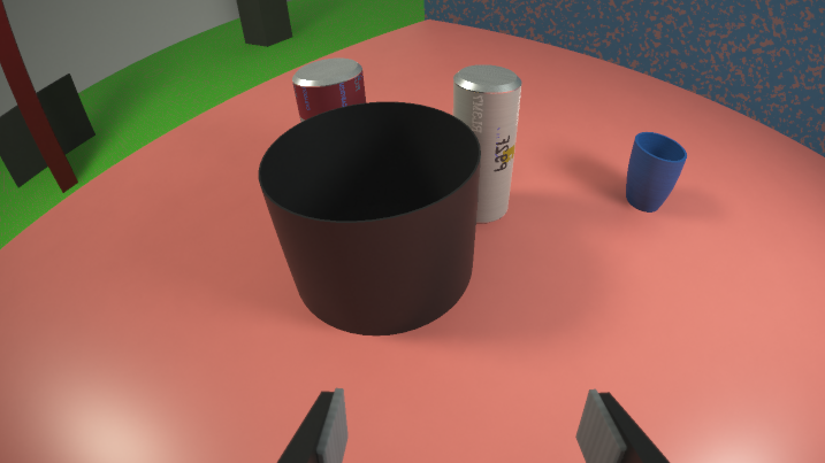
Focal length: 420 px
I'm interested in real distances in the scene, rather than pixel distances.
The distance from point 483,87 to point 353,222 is 145 mm.
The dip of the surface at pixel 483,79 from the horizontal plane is 1 deg.
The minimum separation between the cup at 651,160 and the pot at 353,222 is 174 mm.
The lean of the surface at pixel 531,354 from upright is 90 deg.
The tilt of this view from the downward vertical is 48 deg.
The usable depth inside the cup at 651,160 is 60 mm.
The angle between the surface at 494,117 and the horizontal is 90 deg.
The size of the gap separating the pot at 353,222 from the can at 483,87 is 8 mm.
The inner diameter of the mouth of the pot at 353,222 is 147 mm.
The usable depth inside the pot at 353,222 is 106 mm.
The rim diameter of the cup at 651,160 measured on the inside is 49 mm.
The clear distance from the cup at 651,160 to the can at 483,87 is 124 mm.
